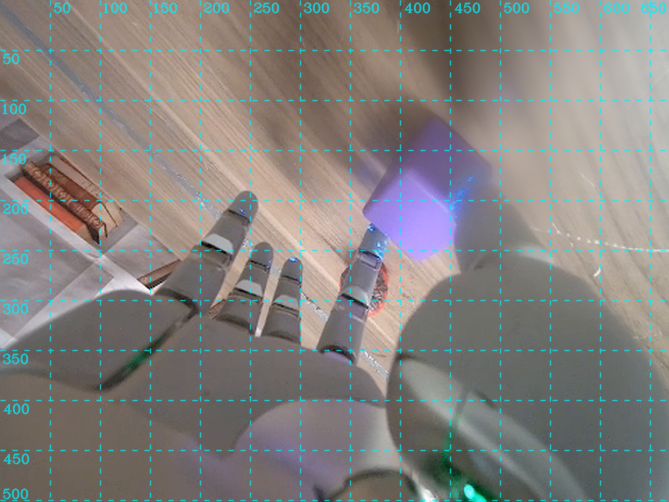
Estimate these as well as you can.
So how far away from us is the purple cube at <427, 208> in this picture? approx. 0.136 m
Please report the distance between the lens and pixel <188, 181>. approx. 0.329 m
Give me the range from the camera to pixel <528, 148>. approx. 0.144 m
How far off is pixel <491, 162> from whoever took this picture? approx. 0.156 m
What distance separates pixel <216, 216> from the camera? approx. 0.353 m
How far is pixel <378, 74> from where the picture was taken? approx. 0.154 m
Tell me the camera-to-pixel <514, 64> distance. approx. 0.126 m
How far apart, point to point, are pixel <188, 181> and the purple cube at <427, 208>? approx. 0.279 m
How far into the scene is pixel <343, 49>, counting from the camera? approx. 0.154 m
